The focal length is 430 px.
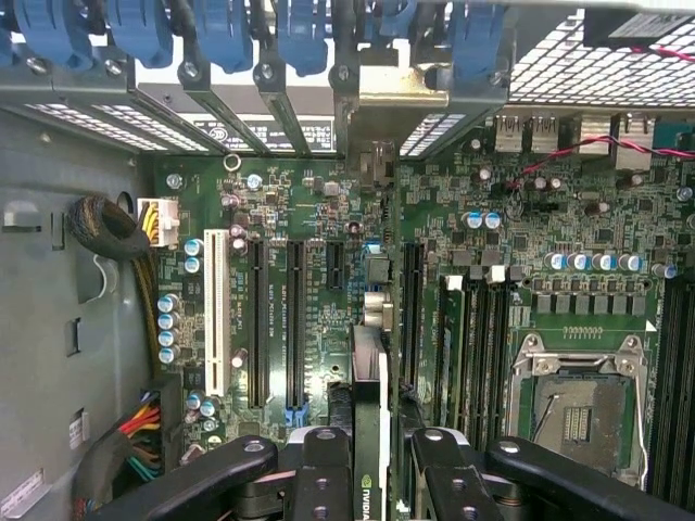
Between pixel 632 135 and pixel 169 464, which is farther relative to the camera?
pixel 169 464

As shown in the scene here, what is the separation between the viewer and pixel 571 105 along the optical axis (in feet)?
0.612

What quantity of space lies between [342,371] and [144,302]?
0.110 meters

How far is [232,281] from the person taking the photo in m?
0.226

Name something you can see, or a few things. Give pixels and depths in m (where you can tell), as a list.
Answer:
- thin green-and-black gpu card (369, 375)
- green motherboard (521, 282): 0.229 m

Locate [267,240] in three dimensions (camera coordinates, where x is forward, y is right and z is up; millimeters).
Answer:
(225, -41, 13)

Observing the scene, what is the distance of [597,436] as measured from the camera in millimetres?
236

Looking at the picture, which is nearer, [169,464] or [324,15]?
[324,15]

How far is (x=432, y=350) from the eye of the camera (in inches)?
9.09

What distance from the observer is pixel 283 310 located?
0.748 feet

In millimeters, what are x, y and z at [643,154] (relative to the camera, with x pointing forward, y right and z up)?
(195, 137, 51)

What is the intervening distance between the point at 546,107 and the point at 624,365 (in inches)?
5.67

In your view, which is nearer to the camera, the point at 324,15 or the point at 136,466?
the point at 324,15

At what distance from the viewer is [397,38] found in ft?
0.364

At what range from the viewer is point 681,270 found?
228 mm

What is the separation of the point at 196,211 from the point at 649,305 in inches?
9.84

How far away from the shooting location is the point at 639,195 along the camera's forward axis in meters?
0.226

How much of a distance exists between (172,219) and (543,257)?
0.193m
